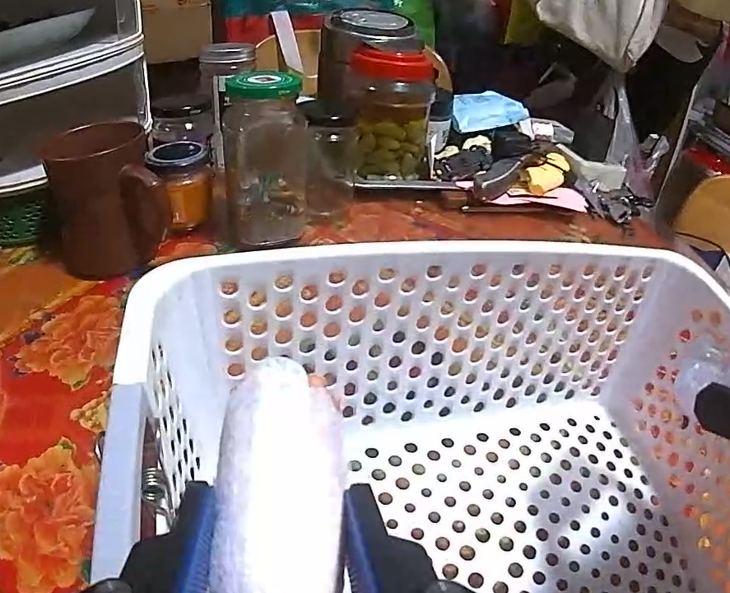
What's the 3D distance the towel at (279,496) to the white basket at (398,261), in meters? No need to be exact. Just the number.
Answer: 0.13
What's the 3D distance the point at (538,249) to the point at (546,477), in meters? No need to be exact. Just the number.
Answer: 0.13
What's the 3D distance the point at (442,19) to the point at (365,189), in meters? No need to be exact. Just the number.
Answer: 0.68
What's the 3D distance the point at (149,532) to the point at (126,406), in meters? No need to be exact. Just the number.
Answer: 0.04
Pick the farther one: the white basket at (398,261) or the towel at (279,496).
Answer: white basket
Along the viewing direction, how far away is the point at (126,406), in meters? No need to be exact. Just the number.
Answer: 0.13
